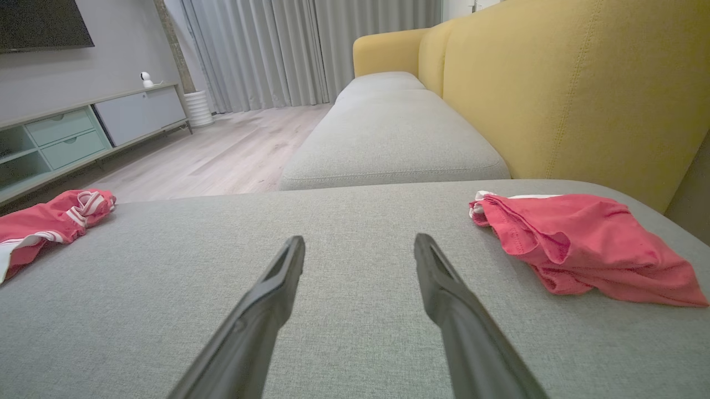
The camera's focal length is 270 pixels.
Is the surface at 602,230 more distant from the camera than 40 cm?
no
